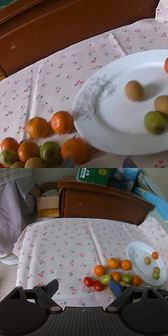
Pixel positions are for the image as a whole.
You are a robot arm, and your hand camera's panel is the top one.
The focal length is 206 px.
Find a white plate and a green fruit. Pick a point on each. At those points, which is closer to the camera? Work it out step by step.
White plate: pixel (116, 128), depth ≈ 25.6 cm
Green fruit: pixel (155, 122), depth ≈ 21.5 cm
Compare the depths: 21.5 < 25.6
Closer to the camera: green fruit
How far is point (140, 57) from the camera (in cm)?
33.7
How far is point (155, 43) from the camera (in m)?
0.376
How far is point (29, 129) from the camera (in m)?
0.291
